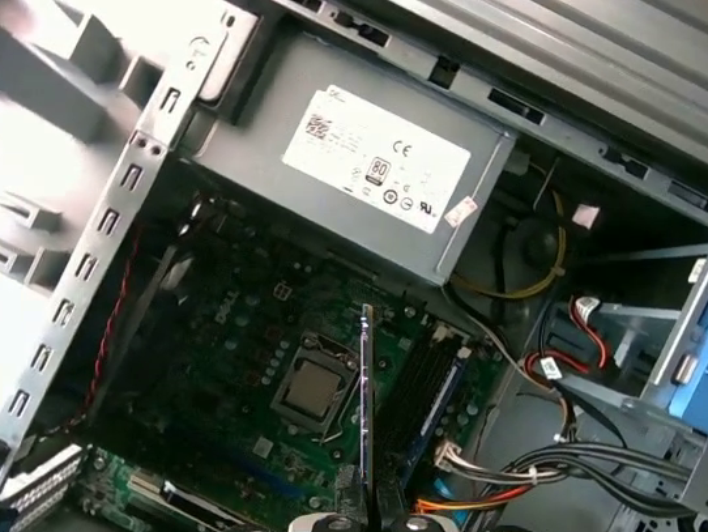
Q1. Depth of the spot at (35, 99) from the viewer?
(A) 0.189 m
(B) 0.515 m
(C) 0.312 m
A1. (C)

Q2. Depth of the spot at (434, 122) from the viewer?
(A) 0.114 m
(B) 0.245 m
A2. (B)

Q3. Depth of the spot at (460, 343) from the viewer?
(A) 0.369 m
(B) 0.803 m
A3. (A)

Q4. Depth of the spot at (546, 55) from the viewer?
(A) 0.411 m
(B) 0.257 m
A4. (A)

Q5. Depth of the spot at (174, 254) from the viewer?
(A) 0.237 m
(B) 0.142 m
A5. (A)

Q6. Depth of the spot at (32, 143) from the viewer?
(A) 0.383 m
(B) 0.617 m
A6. (A)

